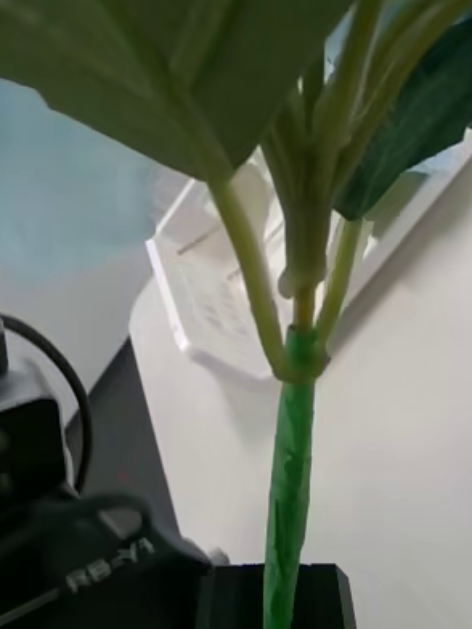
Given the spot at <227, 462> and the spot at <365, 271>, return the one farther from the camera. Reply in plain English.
The more distant is the spot at <227, 462>.
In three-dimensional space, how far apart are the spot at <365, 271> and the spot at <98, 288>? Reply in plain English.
Roughly 216.2 centimetres.
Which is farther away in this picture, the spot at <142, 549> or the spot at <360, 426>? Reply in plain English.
Probably the spot at <360, 426>.
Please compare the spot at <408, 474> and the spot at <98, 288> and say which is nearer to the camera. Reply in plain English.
The spot at <408, 474> is nearer the lens.
